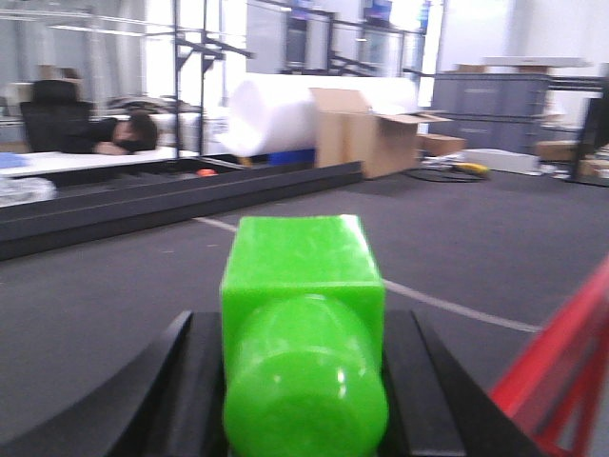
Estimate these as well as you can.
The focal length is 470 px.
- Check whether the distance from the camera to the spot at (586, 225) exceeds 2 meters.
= no
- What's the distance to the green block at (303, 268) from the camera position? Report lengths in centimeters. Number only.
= 10
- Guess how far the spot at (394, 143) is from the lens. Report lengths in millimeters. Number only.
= 1891
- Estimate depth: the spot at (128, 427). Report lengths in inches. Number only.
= 3
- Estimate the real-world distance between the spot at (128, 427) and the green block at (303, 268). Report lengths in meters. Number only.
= 0.04
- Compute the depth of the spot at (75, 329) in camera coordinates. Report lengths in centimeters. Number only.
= 69
